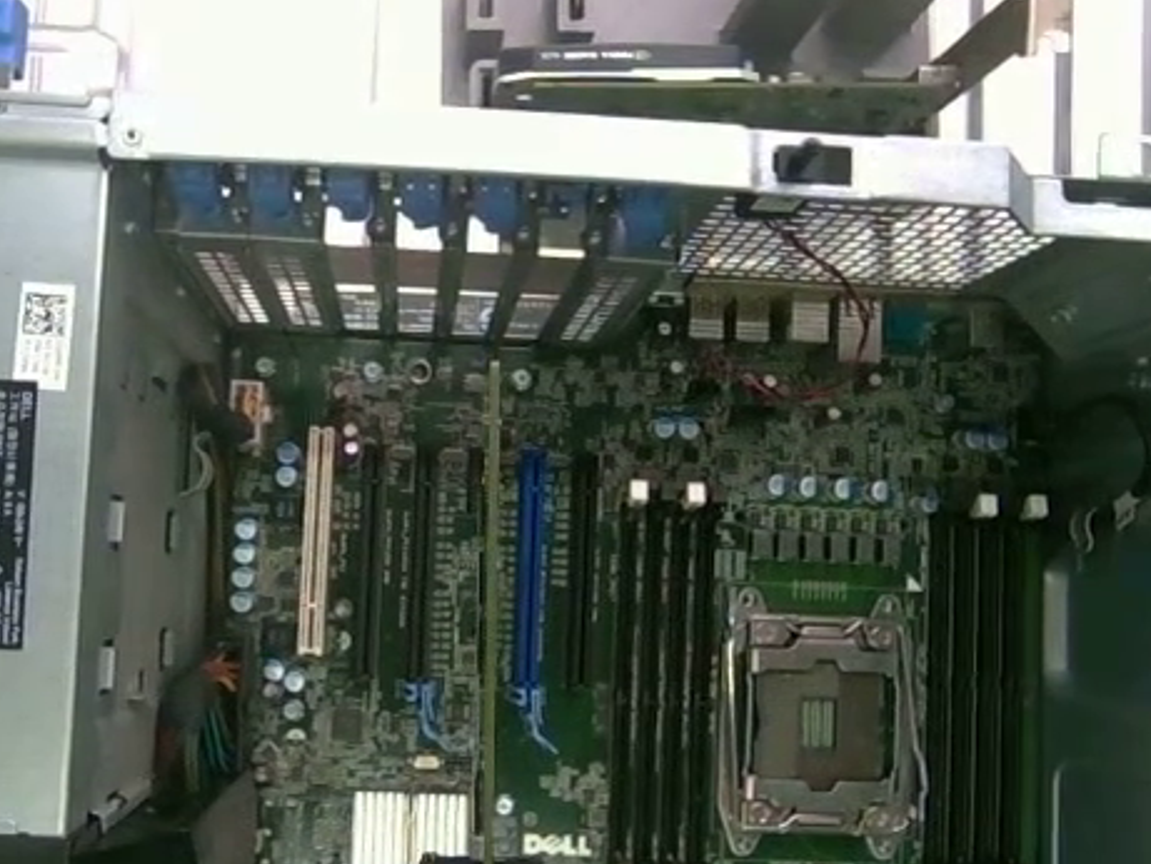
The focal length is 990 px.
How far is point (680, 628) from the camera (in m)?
0.381
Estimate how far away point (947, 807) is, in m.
0.379
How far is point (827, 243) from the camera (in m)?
0.314
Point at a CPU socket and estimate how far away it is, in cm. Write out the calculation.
Pixel: (820, 755)
Edge pixels: (818, 831), (822, 617)
Size in the image = √((822 - 818)² + (831 - 617)²) = 214 px
Actual size ≈ 8.2 cm
Distance from the camera = focal length · actual size / size in the image = 990 · 8.2 / 214 = 37.9 cm
